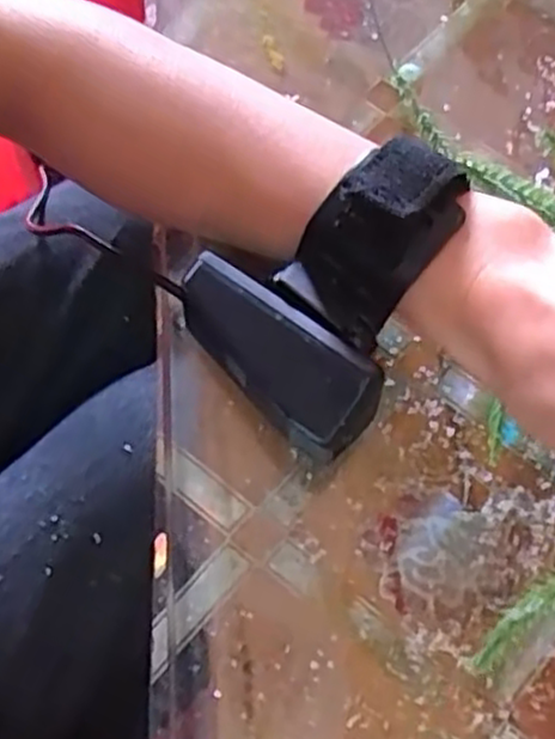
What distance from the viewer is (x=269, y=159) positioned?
0.824ft

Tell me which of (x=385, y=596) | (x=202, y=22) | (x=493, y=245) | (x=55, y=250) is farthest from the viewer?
(x=55, y=250)

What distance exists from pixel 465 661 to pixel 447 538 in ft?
0.121

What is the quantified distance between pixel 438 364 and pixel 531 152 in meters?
0.096

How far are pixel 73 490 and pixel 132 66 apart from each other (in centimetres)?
17.2

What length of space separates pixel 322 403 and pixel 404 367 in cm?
5.5

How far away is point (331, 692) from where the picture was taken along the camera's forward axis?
0.806 ft

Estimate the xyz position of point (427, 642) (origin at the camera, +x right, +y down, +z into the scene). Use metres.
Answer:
(0.045, 0.082, 0.251)

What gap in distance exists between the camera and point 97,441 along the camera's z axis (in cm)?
34.8

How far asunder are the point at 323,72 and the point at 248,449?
154mm

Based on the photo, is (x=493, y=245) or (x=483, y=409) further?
(x=483, y=409)

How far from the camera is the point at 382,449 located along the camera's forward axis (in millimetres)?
273

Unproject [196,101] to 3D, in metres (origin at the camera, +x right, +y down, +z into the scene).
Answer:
(-0.026, -0.088, 0.261)

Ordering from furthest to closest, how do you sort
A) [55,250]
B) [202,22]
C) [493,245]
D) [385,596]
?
[55,250], [202,22], [385,596], [493,245]

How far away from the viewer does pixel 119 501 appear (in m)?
0.336

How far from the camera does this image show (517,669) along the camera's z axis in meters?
0.252

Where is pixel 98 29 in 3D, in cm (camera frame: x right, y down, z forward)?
(-6.2, -11.9, 27.7)

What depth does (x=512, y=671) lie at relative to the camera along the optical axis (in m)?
0.252

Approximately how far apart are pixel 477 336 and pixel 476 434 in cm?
6.0

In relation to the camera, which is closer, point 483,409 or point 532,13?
point 483,409

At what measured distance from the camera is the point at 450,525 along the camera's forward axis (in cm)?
26.6

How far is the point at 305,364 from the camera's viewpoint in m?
0.239
